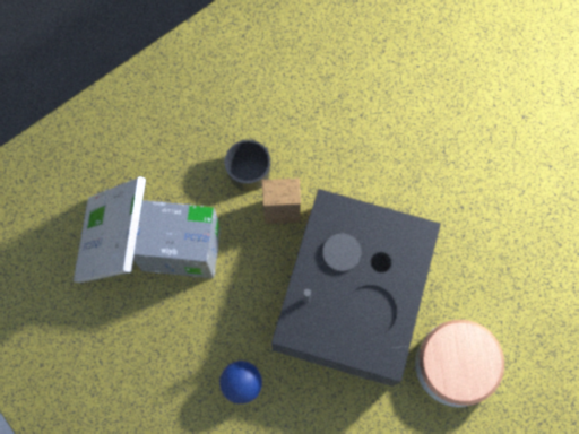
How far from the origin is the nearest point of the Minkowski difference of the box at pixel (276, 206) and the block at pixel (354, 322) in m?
0.01

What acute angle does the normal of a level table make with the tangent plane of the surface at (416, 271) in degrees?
90

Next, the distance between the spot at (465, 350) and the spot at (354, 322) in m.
0.12

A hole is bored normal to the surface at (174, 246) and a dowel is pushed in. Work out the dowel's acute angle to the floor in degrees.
90

